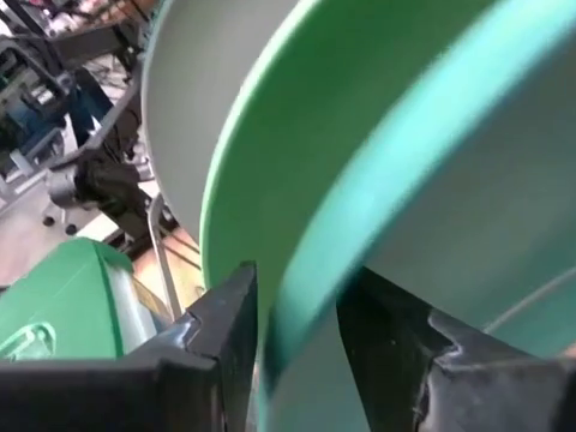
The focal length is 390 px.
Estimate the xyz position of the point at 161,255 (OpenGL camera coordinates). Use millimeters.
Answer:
(-158, -49, -474)

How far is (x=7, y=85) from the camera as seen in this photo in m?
0.297

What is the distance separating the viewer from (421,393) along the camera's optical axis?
2.46 inches

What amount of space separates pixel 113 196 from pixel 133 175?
47 millimetres

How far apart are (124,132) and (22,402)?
1.775 feet

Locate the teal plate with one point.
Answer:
[451,143]

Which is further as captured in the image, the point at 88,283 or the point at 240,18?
the point at 240,18

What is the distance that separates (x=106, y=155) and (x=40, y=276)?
0.302 meters

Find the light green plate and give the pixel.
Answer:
[271,156]

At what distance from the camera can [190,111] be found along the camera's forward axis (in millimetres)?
250

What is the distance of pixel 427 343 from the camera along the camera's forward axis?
63mm

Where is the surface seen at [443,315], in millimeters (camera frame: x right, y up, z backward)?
(28, -18, -74)

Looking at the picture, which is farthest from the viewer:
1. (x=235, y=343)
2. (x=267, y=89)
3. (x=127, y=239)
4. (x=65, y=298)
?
(x=127, y=239)

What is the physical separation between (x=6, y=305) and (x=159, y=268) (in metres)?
0.247

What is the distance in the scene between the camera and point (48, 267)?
0.221m

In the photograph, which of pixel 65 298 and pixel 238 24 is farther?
pixel 238 24

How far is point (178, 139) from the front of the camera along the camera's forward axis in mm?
249

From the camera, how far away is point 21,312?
0.660ft

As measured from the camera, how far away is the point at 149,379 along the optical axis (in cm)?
3.3
